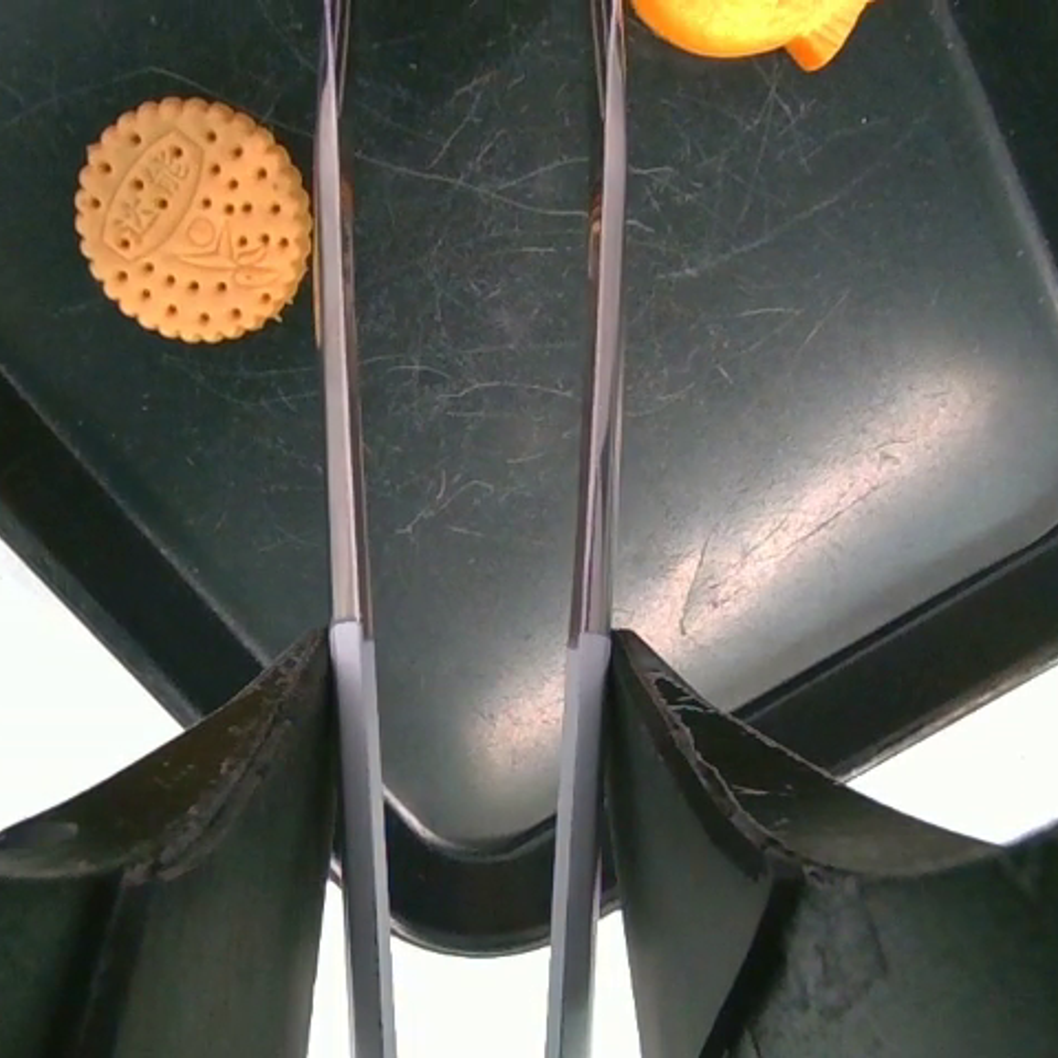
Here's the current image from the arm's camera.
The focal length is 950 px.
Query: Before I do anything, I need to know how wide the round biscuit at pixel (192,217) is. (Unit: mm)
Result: 48
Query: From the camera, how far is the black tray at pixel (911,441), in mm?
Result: 231
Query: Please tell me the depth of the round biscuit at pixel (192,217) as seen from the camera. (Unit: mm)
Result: 193
